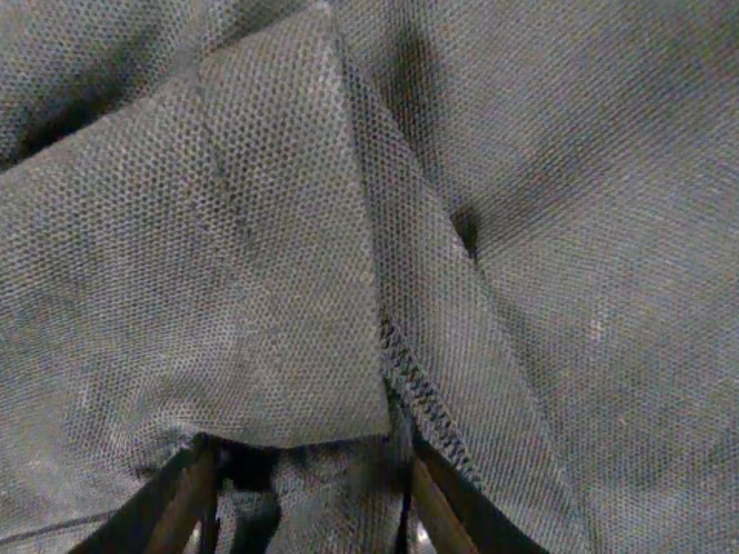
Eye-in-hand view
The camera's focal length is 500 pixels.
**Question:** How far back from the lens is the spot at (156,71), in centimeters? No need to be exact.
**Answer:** 9 cm

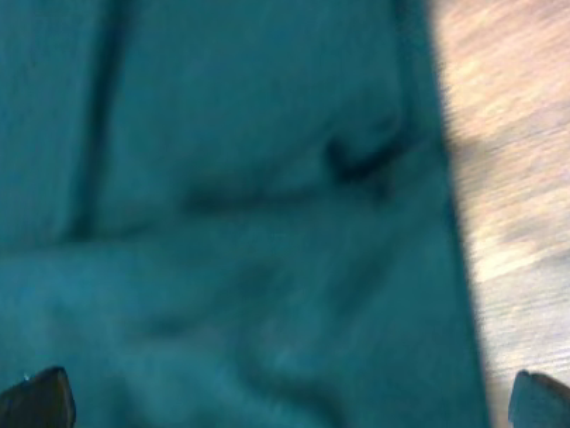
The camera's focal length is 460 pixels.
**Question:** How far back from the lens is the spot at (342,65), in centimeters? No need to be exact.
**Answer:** 19 cm

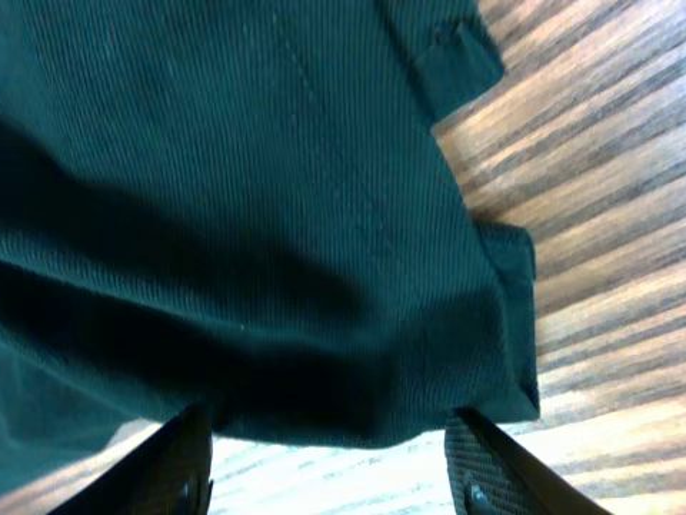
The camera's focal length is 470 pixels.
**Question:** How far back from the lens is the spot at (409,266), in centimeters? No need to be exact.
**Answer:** 9 cm

